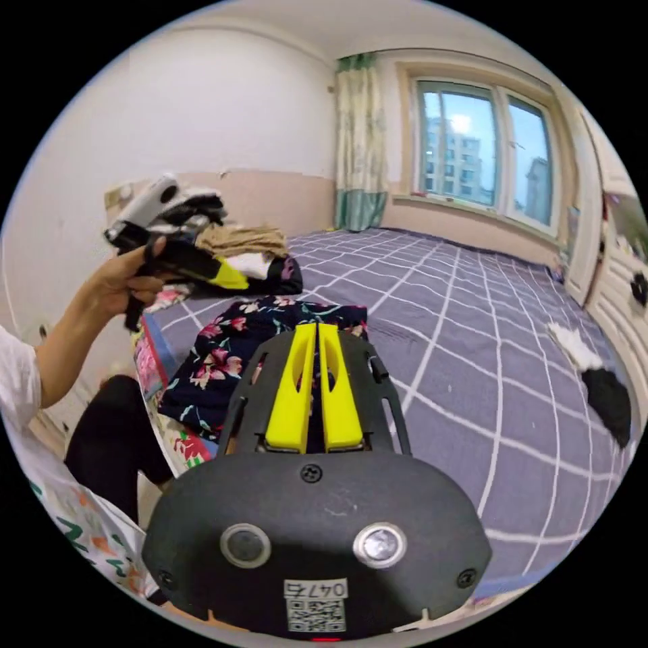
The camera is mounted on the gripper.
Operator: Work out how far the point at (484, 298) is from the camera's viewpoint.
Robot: 0.78 meters
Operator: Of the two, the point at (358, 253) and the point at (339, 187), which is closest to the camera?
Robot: the point at (358, 253)
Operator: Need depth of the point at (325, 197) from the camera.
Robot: 1.98 meters
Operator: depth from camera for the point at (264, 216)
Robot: 1.54 meters
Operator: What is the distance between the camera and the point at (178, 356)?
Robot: 0.43 meters
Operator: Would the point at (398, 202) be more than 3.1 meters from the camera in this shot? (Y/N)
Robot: N
